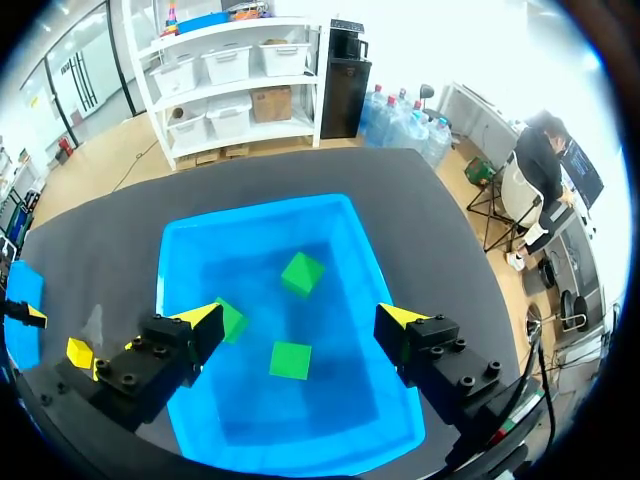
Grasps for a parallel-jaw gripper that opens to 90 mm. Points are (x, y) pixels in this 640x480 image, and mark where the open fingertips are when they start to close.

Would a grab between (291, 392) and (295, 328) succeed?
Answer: Yes

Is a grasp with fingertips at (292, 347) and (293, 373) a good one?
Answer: No

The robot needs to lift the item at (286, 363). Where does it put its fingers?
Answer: [[263, 356], [320, 362]]

